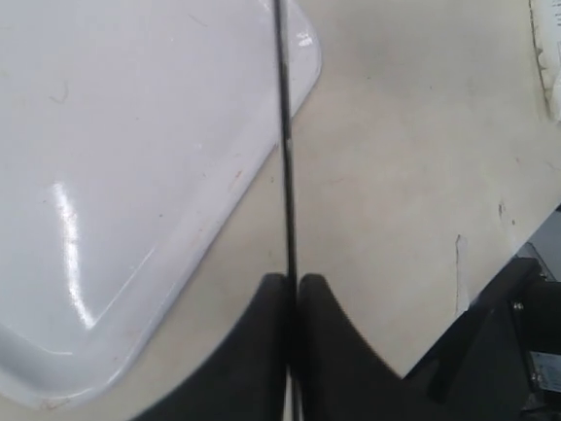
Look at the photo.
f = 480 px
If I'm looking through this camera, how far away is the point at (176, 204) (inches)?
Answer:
9.5 in.
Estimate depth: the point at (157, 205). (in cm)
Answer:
23.4 cm.
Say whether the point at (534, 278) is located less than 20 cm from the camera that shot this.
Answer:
No.
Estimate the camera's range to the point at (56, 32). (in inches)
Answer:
8.3 in.
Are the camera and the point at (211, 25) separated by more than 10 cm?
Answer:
Yes.
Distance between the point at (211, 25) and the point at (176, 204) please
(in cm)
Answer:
10.8 cm.
